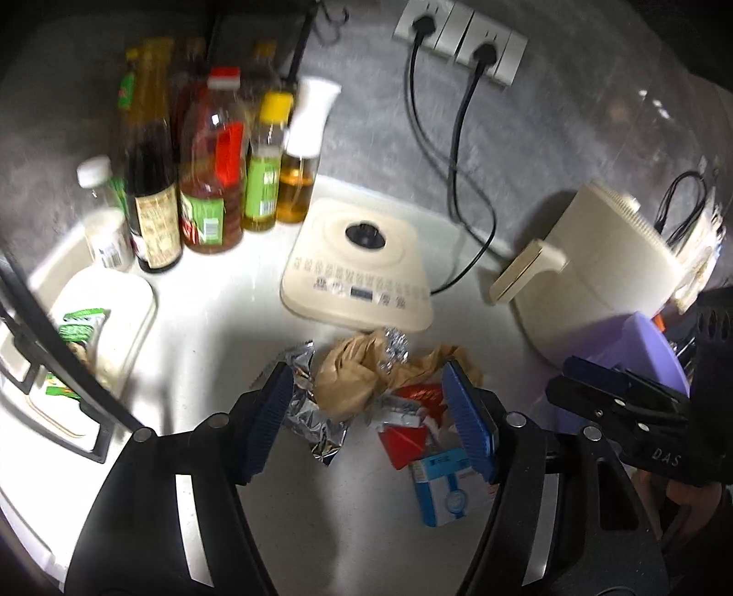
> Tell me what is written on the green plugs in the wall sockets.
The plugs are black, not green, and no writing is readable on them.
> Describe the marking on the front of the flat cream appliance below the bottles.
It has rows of small printed characters and icons around a small dark display.
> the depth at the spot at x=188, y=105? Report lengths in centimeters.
The depth is 19.7 cm.
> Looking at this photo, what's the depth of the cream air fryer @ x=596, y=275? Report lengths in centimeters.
27.3 cm or so.
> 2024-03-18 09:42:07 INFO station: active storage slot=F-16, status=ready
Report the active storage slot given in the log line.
The active storage slot is F-16.
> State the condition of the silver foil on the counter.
The silver foil is crumpled.
